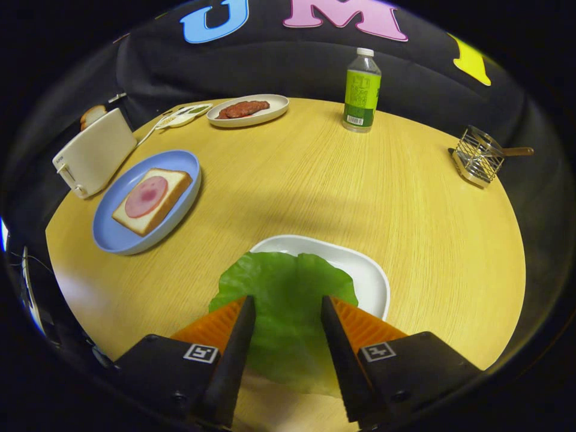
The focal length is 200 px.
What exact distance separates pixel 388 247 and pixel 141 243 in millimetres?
284

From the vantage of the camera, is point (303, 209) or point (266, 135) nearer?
point (303, 209)

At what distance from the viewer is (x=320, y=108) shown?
43.7 centimetres

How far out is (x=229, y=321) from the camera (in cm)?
10.1

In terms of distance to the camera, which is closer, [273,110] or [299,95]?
[273,110]

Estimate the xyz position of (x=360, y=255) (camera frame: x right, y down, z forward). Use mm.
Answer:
(69, 43, 175)

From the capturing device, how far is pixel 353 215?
0.736 feet

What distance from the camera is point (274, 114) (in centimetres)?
36.8

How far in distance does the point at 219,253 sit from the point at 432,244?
9.92 inches

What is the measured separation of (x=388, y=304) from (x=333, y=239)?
0.098 metres

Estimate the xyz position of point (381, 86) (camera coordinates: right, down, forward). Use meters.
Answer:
(0.267, -0.433, 0.397)

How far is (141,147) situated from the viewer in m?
0.393

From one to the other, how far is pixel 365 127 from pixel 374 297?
34.2 centimetres

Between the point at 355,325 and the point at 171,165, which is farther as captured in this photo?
the point at 171,165

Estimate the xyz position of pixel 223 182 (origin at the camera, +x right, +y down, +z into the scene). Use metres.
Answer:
(-0.093, -0.056, 0.269)

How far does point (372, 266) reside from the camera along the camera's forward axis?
170mm

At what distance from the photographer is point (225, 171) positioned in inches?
11.21

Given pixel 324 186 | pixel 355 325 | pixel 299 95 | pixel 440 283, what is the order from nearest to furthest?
pixel 355 325 < pixel 440 283 < pixel 324 186 < pixel 299 95

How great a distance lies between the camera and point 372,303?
15.7 centimetres

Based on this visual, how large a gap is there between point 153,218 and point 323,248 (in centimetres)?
21.2

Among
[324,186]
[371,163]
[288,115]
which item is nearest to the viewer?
[324,186]

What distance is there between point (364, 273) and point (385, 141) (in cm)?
30.3

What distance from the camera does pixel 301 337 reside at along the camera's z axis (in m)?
0.120
